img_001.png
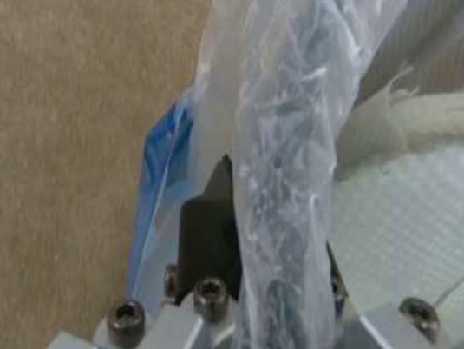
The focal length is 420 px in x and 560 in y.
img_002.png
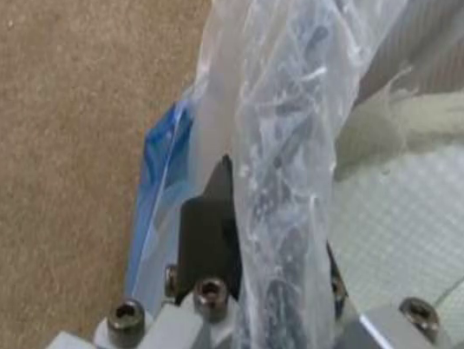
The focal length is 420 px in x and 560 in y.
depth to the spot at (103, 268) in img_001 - 15.0 inches
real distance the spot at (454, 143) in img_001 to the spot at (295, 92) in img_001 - 4.1 inches
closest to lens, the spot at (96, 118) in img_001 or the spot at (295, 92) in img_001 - The spot at (295, 92) in img_001
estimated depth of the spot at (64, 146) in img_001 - 15.6 inches
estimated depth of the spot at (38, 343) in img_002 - 12.8 inches
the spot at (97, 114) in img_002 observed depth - 15.5 inches
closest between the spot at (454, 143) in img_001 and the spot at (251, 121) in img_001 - The spot at (251, 121) in img_001
